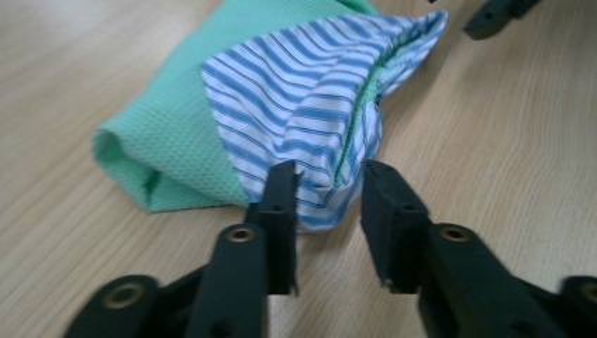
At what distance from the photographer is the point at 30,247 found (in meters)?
0.139

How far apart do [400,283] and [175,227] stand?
103 mm

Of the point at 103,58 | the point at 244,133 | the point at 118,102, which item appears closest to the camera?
the point at 244,133

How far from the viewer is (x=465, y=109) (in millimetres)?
165

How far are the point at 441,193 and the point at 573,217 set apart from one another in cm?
5.5

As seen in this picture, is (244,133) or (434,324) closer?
(434,324)

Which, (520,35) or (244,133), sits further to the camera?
(520,35)

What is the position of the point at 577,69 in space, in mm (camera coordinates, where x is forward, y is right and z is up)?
(174, 160, 57)

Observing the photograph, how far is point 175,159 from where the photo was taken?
12.7cm

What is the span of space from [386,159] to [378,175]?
0.213 feet

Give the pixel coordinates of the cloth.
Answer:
[303,90]

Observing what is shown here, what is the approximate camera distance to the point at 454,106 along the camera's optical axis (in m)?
0.166

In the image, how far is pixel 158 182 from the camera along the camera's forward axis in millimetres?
146

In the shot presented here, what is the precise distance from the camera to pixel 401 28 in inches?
6.54

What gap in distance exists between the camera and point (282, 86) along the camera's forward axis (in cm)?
15.2

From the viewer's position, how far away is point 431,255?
0.220ft

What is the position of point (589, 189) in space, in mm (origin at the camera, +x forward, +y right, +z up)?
(138, 132, -9)
